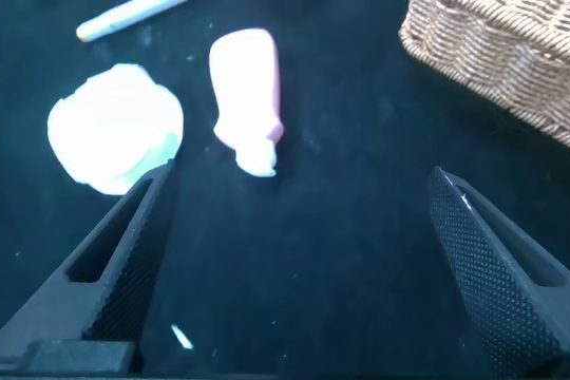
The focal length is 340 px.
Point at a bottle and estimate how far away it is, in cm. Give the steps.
Position in the image: (242, 59)
Opposite edges: (219, 106), (279, 101)
Size in the image = √((279 − 219)² + (106 − 101)²) = 60 px
True size ≈ 4.7 cm
Distance from the camera = focal length × true size / size in the image = 340 × 4.7 / 60 = 26.6 cm
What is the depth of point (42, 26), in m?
0.37
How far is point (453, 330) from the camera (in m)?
0.20
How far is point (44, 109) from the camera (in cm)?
33.3
